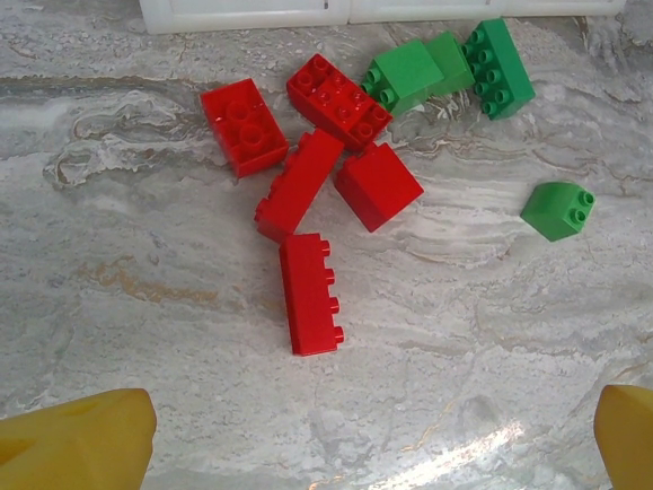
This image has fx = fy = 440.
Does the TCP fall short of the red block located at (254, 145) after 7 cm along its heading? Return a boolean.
true

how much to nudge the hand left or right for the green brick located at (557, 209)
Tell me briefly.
My estimate is 12.7 cm right.

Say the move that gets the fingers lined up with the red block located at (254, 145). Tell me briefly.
6.6 cm left and 1.6 cm up, roughly.

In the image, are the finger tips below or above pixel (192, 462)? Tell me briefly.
In the image, the finger tips are above pixel (192, 462).

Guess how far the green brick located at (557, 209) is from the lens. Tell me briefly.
Around 30.2 cm.

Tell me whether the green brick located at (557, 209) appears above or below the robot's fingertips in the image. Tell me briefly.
In the image, the green brick located at (557, 209) is above the robot's fingertips.

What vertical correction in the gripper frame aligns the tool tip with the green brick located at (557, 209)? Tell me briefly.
Move 3.5 cm down.

